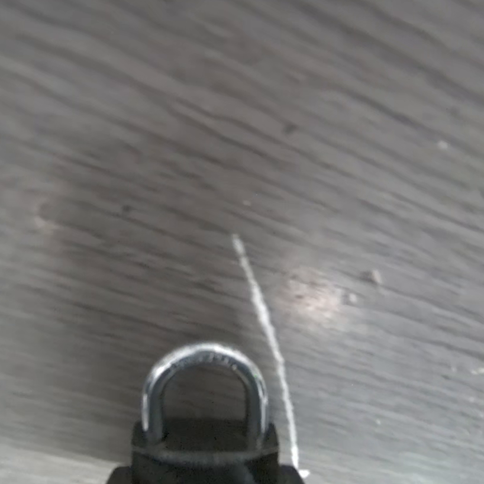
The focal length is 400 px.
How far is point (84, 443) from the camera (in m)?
0.10
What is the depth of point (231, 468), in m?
0.08
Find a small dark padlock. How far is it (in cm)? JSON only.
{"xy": [203, 464], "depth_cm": 8.2}
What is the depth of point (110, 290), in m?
0.08
